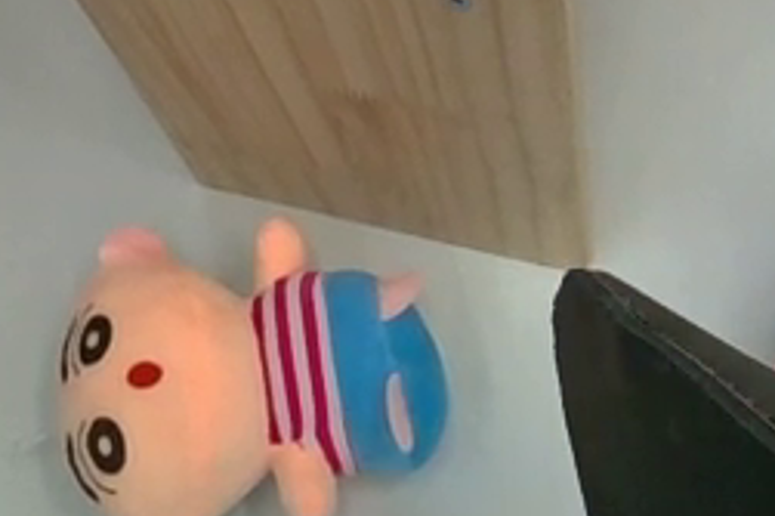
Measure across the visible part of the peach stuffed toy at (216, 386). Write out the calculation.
Real span ≈ 15.8 cm
Opposite edges: (60, 396), (439, 372)
Apparent span = sqrt((439 - 60)^2 + (396 - 372)^2) = 380 px
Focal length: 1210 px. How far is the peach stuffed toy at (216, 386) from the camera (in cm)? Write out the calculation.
Depth = focal length * real span / apparent span = 1210 * 15.8 / 380 = 50.3 cm
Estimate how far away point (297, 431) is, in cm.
49.3
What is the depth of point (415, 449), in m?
0.487
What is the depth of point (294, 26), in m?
0.446
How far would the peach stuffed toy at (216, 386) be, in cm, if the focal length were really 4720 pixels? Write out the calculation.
Depth = focal length * real span / apparent span = 4720 * 15.8 / 380 = 196.3 cm
